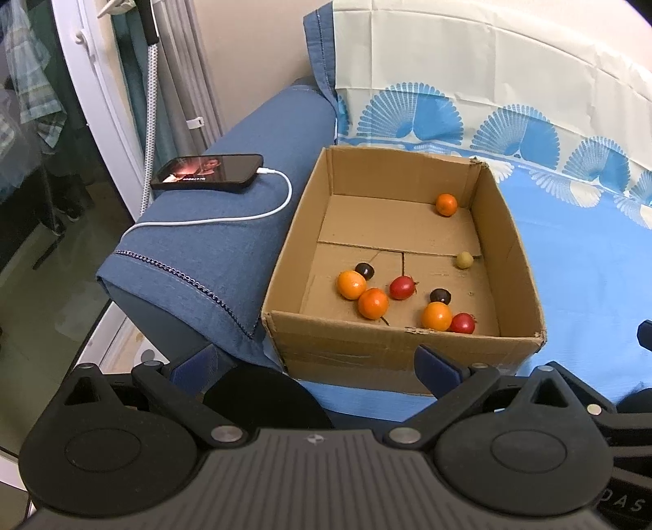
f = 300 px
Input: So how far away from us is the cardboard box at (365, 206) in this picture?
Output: around 52.6 centimeters
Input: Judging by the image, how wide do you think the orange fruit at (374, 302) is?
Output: around 3.8 centimeters
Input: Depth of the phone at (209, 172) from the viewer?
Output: around 37.8 centimeters
